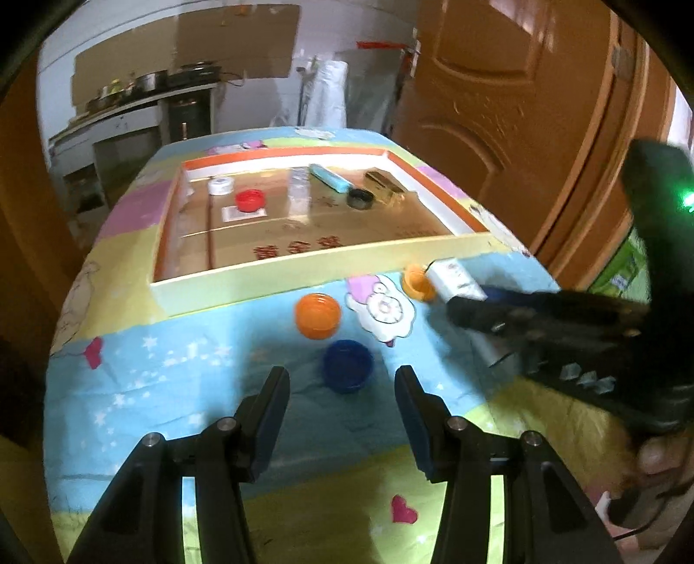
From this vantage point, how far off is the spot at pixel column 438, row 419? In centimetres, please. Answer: 8.0 centimetres
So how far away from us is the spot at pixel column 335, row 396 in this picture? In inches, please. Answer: 5.7 inches
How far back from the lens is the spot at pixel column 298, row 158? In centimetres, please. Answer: 32.1 centimetres
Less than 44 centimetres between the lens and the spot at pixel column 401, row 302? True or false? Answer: True
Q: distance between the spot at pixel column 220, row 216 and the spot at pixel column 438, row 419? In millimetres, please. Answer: 249 millimetres
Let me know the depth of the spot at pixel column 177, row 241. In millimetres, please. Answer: 199 millimetres
